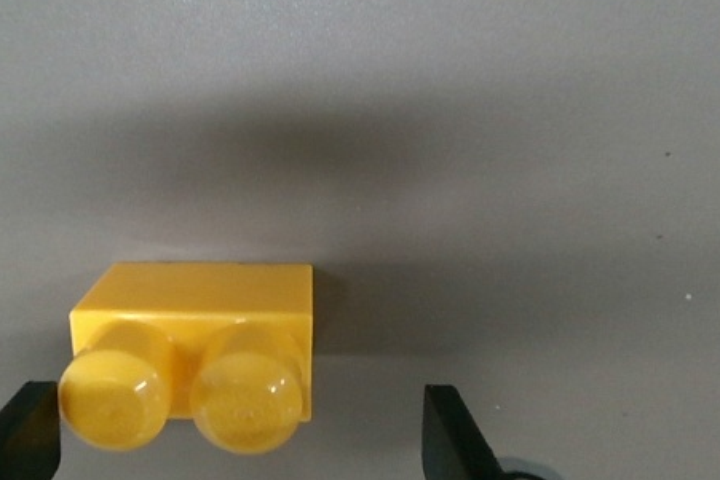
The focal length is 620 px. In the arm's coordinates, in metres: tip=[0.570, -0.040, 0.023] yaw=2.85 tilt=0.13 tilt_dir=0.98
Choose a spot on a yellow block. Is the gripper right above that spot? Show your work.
Yellow block: at (205, 342)
Spot straight below the gripper: (243, 398)
Gap right in the picture ~ -0.009 m
Gap up in the picture ~ 0.019 m
Picture right, in the arm's axes = (cos(yaw), sin(yaw)) = (cos(2.85), sin(2.85)) = (-0.958, 0.287)
Picture up, in the arm's axes = (-sin(yaw), cos(yaw)) = (-0.287, -0.958)
Move = gap right * picture right + gap up * picture up = -0.009 * (-0.958, 0.287) + 0.019 * (-0.287, -0.958) = (0.003, -0.021) m
Target = tip + move = (0.570, -0.040) + (0.003, -0.021) = (0.573, -0.061) m
Distance to move = sqrt(0.003**2 + (-0.021)**2) = 0.021 m
Lined up (within 0.02 m)? 0.021 >= 0.02, so no
